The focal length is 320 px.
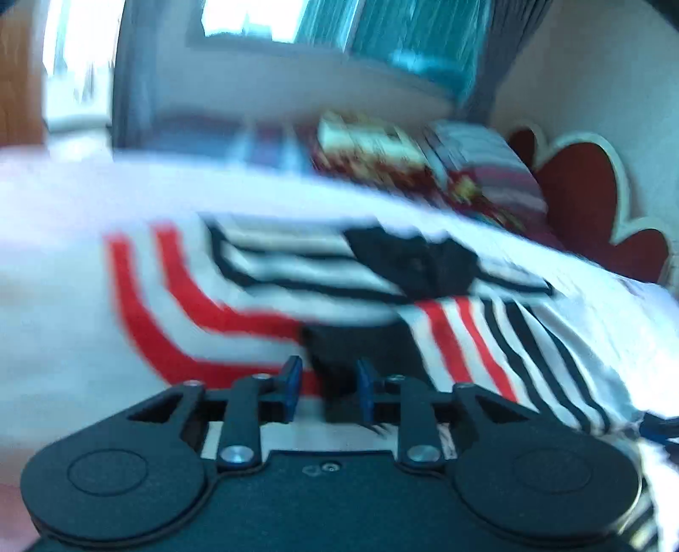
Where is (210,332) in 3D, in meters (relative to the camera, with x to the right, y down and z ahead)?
(-0.070, 0.026, 0.173)

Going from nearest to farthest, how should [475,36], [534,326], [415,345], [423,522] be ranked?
[423,522], [415,345], [534,326], [475,36]

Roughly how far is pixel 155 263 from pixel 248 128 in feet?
4.700

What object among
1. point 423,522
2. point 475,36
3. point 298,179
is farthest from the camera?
point 475,36

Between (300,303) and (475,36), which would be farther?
(475,36)

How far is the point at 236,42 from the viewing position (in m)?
1.205

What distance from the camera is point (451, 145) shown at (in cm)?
136.1

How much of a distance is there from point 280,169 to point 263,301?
3.256 feet

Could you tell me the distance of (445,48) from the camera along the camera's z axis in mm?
1424

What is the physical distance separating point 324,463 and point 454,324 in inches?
7.88

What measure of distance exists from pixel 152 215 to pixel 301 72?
1.547m

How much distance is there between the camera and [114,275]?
0.181 metres

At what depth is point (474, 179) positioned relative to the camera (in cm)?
119.5

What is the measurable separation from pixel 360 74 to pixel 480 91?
0.719 metres

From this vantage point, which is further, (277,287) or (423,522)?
(277,287)

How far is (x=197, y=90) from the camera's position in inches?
52.19

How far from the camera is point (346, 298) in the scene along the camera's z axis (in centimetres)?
23.1

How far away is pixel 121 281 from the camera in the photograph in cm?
17.9

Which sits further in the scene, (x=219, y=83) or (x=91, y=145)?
(x=91, y=145)

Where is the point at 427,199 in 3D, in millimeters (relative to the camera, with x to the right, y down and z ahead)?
(374, -343, 1159)

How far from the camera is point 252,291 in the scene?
20.8 cm

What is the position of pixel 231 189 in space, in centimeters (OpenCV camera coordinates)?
(-10.4, -10.4, 30.9)

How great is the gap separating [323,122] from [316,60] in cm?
42.5
